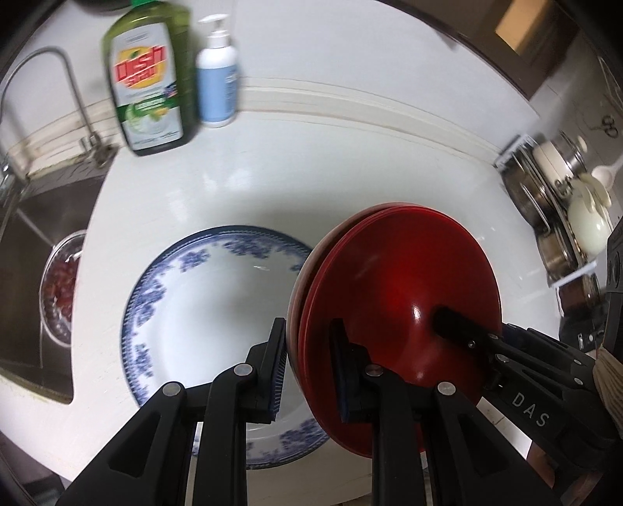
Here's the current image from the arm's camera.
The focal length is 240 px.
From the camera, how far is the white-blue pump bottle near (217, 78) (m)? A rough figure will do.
0.22 metres
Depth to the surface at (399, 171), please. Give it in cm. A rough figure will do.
35 centimetres
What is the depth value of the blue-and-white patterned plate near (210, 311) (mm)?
201 millimetres
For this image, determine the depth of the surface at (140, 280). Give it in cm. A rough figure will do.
17 centimetres
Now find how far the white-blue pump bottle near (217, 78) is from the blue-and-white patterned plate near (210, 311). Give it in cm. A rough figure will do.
29 centimetres
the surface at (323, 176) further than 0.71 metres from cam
No
